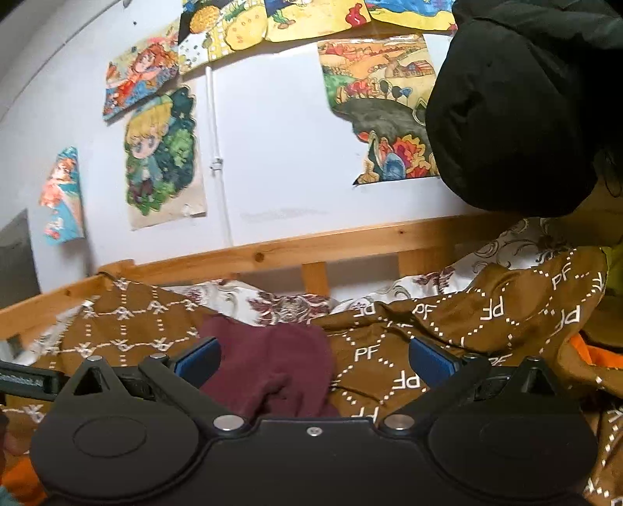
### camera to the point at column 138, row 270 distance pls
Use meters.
0.653 m

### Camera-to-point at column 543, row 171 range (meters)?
0.248 m

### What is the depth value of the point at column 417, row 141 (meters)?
0.569 m

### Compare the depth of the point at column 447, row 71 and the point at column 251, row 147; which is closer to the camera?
the point at column 447, row 71

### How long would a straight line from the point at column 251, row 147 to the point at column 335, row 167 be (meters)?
0.202 m

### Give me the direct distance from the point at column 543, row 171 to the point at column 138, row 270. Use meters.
0.838 m

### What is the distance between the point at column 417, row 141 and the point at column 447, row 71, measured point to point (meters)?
0.285 m

